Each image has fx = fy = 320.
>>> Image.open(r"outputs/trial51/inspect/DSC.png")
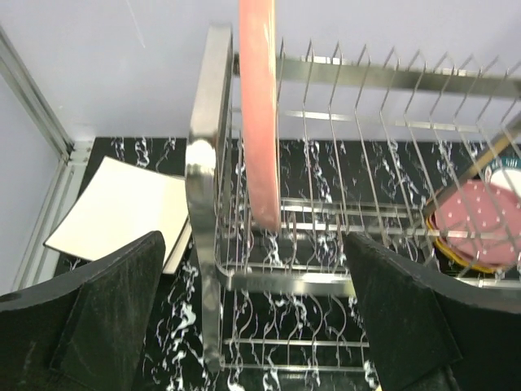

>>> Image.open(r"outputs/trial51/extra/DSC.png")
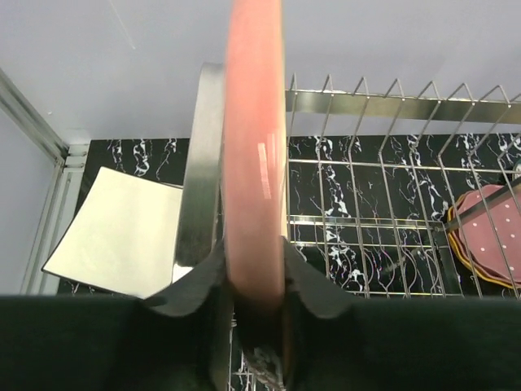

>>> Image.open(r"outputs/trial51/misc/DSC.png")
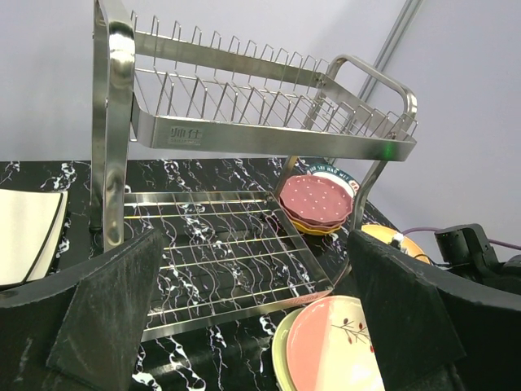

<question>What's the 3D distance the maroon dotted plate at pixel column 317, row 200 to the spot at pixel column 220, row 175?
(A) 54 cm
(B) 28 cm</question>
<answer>B</answer>
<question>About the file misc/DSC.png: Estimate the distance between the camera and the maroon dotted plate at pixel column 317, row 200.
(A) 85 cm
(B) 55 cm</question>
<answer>A</answer>
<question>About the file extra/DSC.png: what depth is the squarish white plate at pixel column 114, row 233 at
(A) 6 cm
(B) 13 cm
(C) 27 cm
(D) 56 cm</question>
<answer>D</answer>
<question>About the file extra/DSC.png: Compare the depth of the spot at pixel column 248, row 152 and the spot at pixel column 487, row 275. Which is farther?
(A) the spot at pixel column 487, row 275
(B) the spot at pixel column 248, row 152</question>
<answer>A</answer>
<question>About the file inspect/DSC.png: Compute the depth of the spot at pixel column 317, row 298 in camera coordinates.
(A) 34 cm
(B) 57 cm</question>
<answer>B</answer>
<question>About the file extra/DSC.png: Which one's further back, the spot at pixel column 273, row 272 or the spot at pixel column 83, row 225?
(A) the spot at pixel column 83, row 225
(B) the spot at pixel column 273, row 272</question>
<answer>A</answer>
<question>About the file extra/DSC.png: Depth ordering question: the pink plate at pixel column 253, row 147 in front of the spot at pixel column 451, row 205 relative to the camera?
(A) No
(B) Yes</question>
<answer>B</answer>
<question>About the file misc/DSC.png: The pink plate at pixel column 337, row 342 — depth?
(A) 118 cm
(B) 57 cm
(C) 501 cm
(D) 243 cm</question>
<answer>B</answer>
